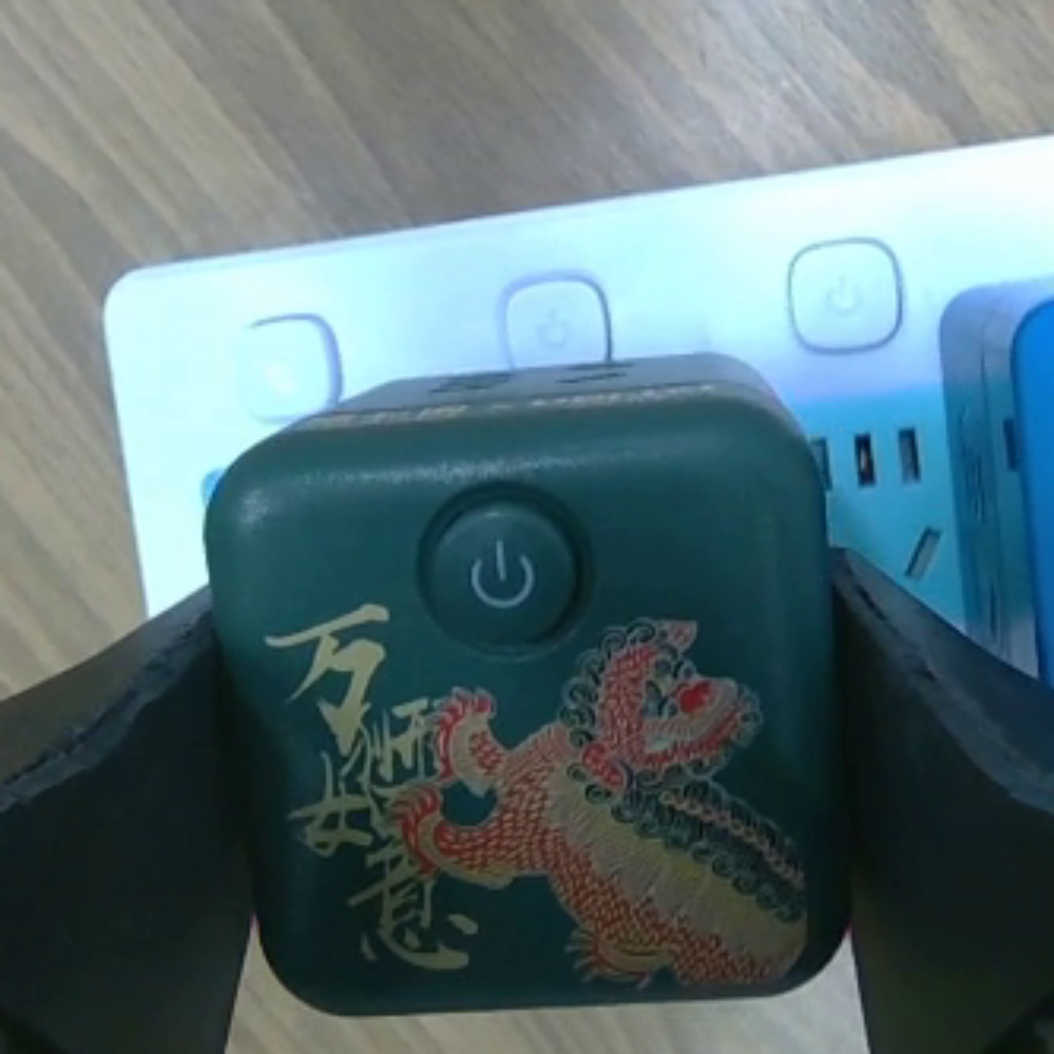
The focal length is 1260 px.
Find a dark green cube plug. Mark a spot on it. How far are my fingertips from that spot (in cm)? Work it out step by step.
Where the fingertips would meet: at (554, 579), depth ~ 14.9 cm
Dark green cube plug: at (523, 599), depth ~ 10.9 cm
Ahead = object depth - fingertip depth = 10.9 - 14.9 = -4.0 cm
Right of the fingertips ~ -0.1 cm
Down from the fingertips ~ -0.3 cm
Straight-line distance = sqrt(ahead**2 + right**2 + down**2) = sqrt((-4.0)**2 + (-0.1)**2 + (-0.3)**2) = 4.0 cm
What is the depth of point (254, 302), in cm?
19.0
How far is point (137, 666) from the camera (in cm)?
10.7
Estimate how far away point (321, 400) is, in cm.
18.9
